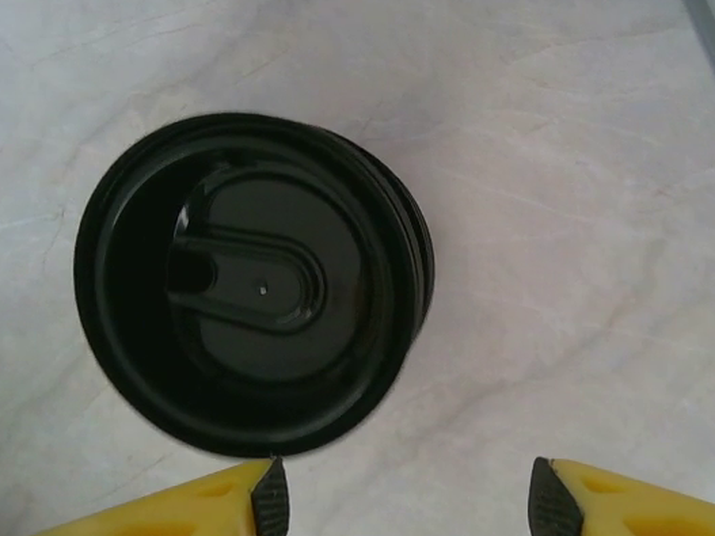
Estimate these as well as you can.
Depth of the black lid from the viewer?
154mm

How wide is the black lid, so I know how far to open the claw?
89mm

